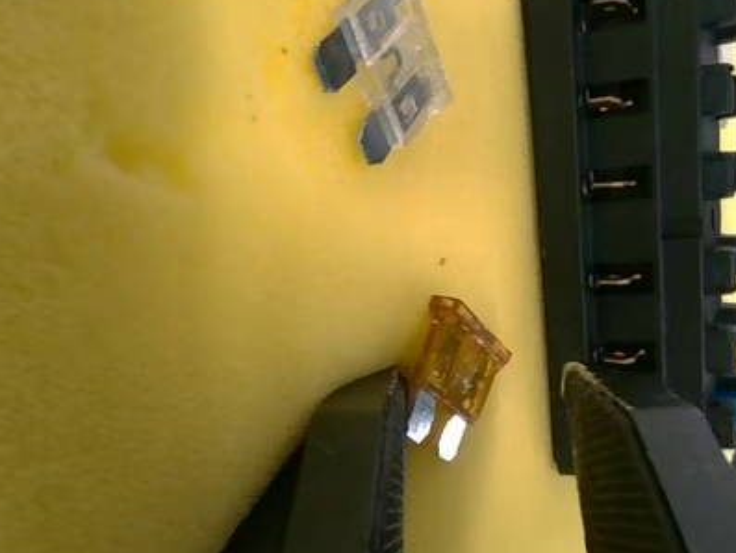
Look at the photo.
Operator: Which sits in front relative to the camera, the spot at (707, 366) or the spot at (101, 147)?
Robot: the spot at (101, 147)
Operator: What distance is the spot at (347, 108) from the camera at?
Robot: roughly 3.5 inches
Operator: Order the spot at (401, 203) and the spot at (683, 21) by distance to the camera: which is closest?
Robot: the spot at (401, 203)
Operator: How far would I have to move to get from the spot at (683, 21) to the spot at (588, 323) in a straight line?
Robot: roughly 2.2 inches
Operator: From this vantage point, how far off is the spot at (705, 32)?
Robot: roughly 5.1 inches
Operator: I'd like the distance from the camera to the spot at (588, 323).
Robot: roughly 5.3 inches
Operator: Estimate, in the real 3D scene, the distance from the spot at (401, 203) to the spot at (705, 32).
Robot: roughly 2.8 inches
